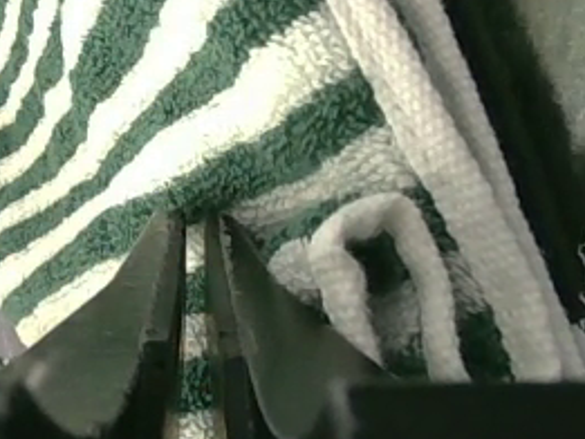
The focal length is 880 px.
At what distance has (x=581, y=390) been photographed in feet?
0.120

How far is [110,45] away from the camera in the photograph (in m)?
0.139

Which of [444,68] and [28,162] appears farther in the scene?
[28,162]

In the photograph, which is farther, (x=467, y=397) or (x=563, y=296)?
(x=563, y=296)

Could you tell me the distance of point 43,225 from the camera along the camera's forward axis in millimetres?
206

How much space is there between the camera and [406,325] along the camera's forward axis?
111mm

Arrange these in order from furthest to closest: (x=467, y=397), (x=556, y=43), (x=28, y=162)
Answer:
(x=28, y=162)
(x=556, y=43)
(x=467, y=397)

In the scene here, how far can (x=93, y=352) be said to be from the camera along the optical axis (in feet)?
0.285

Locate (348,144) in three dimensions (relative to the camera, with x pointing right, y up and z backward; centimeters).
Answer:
(0.7, 0.9, -10.9)

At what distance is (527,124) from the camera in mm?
102

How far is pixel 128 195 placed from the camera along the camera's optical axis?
15.7 centimetres

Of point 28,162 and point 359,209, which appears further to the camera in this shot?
point 28,162

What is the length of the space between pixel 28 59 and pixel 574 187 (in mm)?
148

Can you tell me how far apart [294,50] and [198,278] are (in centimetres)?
4.7

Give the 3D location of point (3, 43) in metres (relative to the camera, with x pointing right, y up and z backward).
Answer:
(-0.076, 0.046, -0.220)

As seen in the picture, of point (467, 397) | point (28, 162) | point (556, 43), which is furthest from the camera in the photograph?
point (28, 162)

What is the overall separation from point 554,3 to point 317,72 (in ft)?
0.094

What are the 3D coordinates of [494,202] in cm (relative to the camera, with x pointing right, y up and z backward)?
(2.3, 0.2, -10.3)

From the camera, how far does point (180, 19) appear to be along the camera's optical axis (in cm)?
11.8

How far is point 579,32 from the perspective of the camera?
9.3 centimetres
